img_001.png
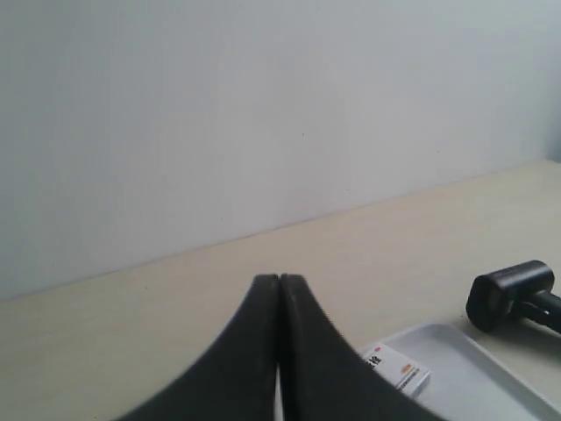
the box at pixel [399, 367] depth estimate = 16.6 inches
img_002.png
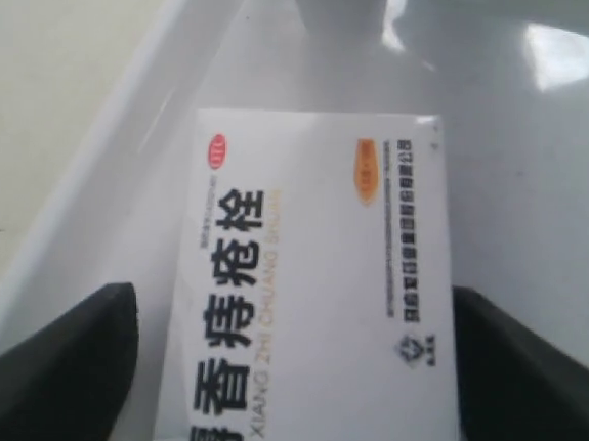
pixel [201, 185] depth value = 4.1 inches
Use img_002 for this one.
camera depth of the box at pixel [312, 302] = 3.8 inches
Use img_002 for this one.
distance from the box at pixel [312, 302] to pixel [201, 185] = 1.3 inches
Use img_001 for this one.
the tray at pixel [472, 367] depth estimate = 17.7 inches
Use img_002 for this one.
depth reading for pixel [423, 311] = 3.8 inches
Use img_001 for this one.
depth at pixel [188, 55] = 23.0 inches
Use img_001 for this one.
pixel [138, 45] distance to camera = 21.8 inches
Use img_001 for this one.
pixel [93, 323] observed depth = 22.0 inches
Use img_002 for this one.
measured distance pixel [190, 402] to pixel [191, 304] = 0.7 inches
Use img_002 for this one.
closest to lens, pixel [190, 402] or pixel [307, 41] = pixel [190, 402]
